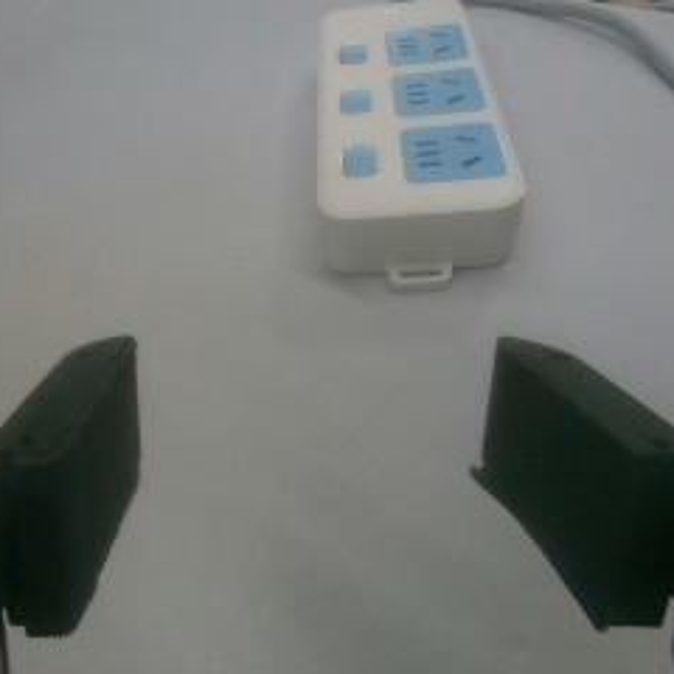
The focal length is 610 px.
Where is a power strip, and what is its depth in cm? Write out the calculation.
Location: (419, 172)
Edge pixels: (317, 155), (507, 137)
Apparent span = √((507 − 317)² + (155 − 137)²) = 191 px
True span ≈ 7.0 cm
Distance = focal length × true span ÷ apparent span = 610 × 7.0 ÷ 191 = 22.4 cm
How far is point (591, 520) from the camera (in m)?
0.075
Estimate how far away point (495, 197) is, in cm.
20.5
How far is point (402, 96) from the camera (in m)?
0.251
